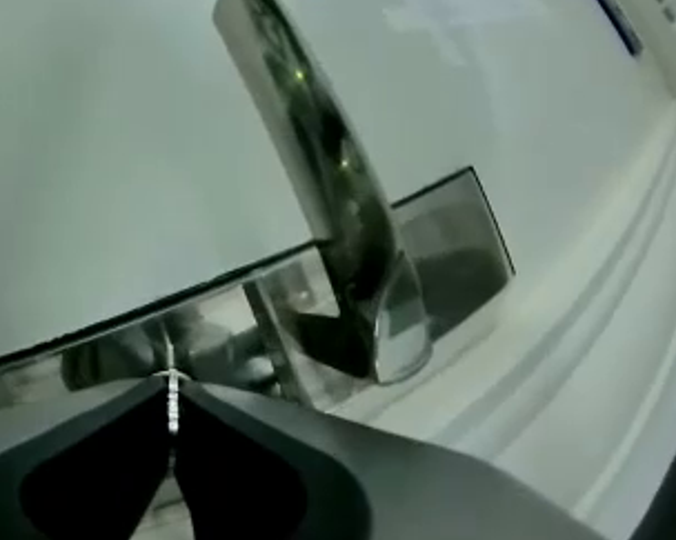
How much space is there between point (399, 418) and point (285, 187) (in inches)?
5.04

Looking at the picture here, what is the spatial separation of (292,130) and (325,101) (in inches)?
0.49

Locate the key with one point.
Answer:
[174, 385]

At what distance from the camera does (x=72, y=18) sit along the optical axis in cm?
10.9

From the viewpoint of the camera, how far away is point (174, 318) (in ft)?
0.424

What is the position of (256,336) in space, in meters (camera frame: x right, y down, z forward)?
(-0.033, 0.029, 0.144)

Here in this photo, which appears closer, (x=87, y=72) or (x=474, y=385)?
(x=87, y=72)

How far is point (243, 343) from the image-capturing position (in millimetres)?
141

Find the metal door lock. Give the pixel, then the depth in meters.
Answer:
(125, 363), 0.118 meters

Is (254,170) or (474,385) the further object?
(474,385)

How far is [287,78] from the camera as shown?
0.287 feet

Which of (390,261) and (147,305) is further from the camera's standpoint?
(147,305)

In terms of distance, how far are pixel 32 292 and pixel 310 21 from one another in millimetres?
218

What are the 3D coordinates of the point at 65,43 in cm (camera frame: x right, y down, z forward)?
(-13.0, -11.9, 10.8)

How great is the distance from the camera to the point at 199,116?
0.468 feet

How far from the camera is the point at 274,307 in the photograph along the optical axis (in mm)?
148

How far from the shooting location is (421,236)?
194 millimetres

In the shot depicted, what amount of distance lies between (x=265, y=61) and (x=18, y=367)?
0.506 ft

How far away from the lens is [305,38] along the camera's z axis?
175 millimetres
